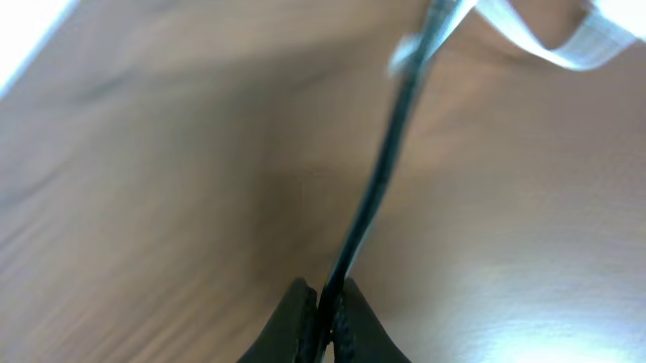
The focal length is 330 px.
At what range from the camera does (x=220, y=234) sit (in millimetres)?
205

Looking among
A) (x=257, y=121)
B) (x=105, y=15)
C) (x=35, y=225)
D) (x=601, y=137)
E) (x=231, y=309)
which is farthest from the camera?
(x=105, y=15)

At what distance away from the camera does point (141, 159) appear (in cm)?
23.6

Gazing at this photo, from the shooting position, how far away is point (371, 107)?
0.193 metres

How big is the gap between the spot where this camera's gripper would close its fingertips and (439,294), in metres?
0.092

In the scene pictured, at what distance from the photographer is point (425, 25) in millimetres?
193

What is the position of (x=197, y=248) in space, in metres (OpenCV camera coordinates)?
(-0.082, 0.042, 0.208)

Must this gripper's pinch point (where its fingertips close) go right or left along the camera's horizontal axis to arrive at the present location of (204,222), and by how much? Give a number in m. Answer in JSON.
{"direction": "left", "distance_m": 0.077}

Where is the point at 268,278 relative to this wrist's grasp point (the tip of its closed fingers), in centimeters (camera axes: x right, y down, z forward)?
(-3.2, 2.3, 9.5)

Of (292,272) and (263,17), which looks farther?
(263,17)

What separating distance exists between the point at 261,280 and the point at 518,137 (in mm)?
160

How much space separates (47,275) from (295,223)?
199 millimetres

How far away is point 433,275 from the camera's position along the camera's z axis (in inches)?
6.51

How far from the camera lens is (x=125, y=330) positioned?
211 millimetres

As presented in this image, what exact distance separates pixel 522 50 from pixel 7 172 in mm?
394

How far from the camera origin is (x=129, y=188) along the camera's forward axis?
0.233 metres

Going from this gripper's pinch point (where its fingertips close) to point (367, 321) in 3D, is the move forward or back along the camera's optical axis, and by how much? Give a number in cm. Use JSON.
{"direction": "back", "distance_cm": 2.7}

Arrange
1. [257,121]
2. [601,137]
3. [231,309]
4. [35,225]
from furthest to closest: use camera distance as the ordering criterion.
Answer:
[35,225], [257,121], [231,309], [601,137]

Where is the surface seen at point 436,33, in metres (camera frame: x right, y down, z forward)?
(0.065, -0.087, 0.190)

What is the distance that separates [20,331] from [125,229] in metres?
0.112

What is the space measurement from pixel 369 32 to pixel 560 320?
18.3 cm

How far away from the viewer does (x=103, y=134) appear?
251mm

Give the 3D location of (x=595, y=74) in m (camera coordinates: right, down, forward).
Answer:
(0.135, -0.054, 0.162)

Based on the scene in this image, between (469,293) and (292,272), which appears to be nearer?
(469,293)

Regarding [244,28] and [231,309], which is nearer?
[231,309]

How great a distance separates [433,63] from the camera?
187 mm

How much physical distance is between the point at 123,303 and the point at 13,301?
105 mm
